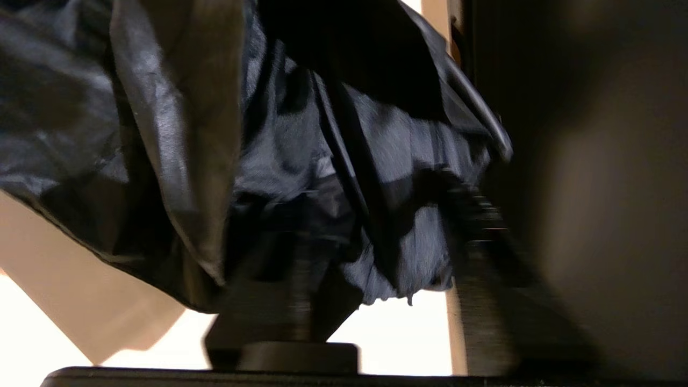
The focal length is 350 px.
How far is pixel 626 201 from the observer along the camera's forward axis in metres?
0.297

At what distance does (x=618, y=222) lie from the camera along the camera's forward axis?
12.12 inches

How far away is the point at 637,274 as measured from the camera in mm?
317

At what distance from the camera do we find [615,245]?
0.318 meters

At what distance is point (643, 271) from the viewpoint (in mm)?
313

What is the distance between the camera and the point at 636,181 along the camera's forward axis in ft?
0.939

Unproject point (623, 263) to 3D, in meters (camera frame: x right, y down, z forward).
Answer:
(0.257, 0.063, 0.321)

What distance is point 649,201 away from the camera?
0.941ft

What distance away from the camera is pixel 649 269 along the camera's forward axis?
308mm
